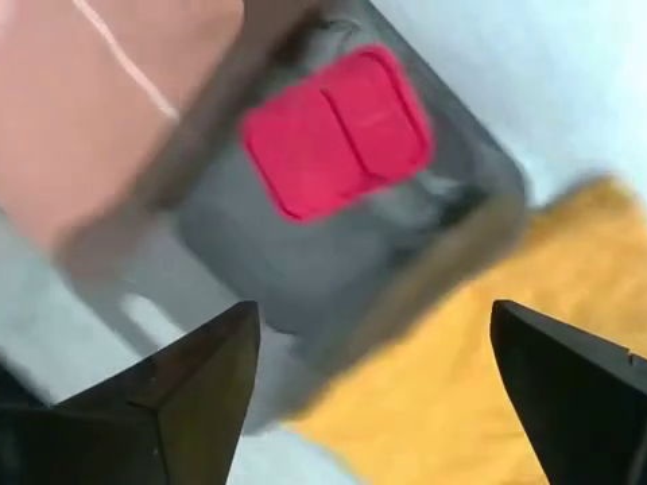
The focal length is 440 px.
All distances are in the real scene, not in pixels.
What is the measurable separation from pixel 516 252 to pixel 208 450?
0.19 metres

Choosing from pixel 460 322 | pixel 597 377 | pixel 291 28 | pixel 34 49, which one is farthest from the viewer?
pixel 34 49

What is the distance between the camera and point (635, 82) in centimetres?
20.0

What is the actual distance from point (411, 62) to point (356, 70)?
87 millimetres

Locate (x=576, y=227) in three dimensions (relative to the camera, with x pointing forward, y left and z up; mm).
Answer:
(209, -123, 8)

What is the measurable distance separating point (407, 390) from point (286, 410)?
0.271ft

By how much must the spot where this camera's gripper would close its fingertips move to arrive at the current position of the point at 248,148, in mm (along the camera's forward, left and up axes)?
(59, 42, 54)

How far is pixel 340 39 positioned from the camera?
22.7 centimetres

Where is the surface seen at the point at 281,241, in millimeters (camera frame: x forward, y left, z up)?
(274, 26, 0)

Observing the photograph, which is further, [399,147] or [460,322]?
[460,322]

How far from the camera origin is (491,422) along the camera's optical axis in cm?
27.0

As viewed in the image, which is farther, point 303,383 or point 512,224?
point 303,383

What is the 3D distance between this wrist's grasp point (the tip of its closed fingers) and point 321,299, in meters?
0.17

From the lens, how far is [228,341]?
0.276 ft

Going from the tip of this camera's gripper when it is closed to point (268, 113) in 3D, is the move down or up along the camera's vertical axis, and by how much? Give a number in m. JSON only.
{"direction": "up", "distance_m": 0.066}

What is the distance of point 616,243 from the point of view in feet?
0.68

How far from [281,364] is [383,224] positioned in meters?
0.13

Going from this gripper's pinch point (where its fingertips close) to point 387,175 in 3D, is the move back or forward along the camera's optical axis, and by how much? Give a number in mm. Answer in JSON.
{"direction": "forward", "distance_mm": 48}

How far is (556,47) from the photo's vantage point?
20.4 centimetres

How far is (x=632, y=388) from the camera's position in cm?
6.1

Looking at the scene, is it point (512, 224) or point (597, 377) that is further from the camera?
point (512, 224)

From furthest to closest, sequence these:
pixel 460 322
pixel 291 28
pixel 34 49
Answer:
pixel 34 49
pixel 460 322
pixel 291 28

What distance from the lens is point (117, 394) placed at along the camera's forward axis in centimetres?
6.3

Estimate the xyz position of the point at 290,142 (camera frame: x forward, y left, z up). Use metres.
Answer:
(0.162, 0.012, 0.037)

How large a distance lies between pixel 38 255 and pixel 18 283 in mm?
31

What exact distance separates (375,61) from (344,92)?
14mm

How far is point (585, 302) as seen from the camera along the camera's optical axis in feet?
0.73
